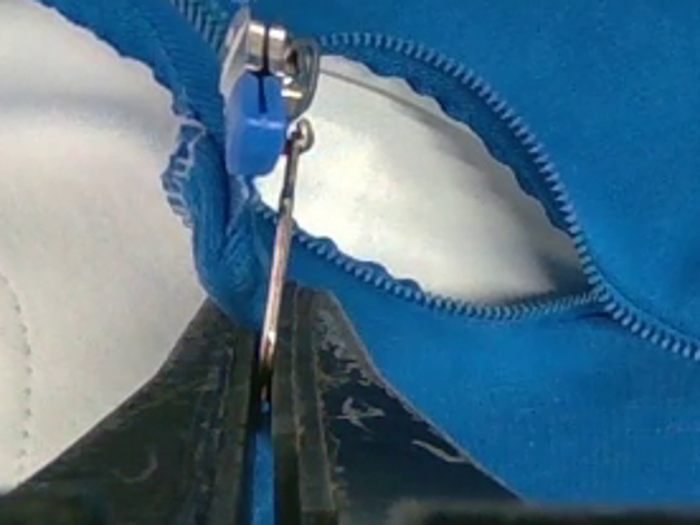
(1) Please tell me the depth of pixel 546,219 as seen from the camera.
Solution: 277 mm
(2) Depth reading at pixel 490,77?
Solution: 264 mm
(3) Work out how far pixel 234,384 is from the camera's viewpoint.
Solution: 104 mm
(4) is pixel 224,313 behind pixel 369,412 depth-wise
(Y/N)
Solution: Y
(5) If I'm looking through this camera, how far away is pixel 414,34?
Solution: 263 mm
(6) I'd like the distance from the camera to pixel 544,39.
Solution: 263 mm
(7) How far do you reckon pixel 414,34 is from pixel 369,412?
Solution: 181 mm
(8) What is the true 3D distance from pixel 544,39 to pixel 546,219?
Solution: 45 mm
